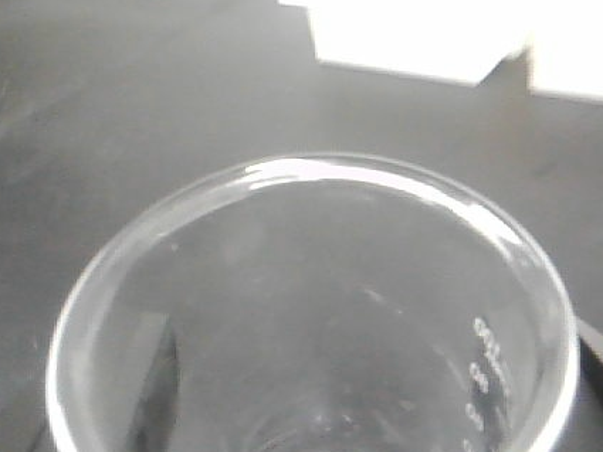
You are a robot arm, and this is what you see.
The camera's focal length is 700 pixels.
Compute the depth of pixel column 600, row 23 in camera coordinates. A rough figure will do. 35 centimetres
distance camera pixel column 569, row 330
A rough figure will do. 9 centimetres
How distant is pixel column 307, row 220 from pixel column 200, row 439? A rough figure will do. 4 centimetres
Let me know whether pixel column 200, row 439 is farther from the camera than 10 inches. No
